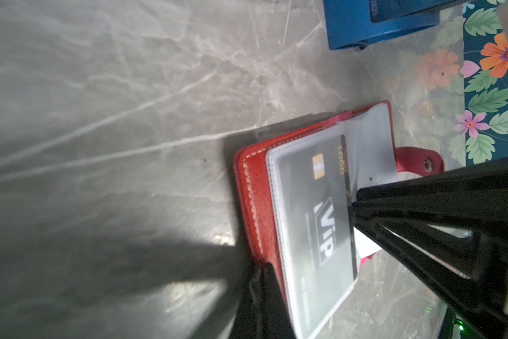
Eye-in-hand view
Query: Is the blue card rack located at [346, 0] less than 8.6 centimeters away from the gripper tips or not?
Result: no
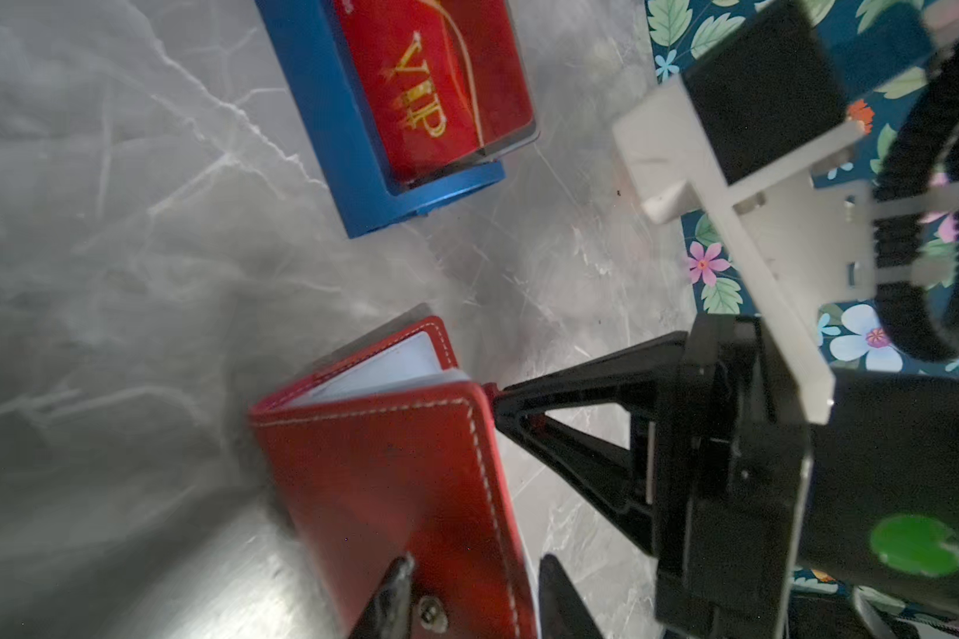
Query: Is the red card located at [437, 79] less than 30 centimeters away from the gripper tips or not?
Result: yes
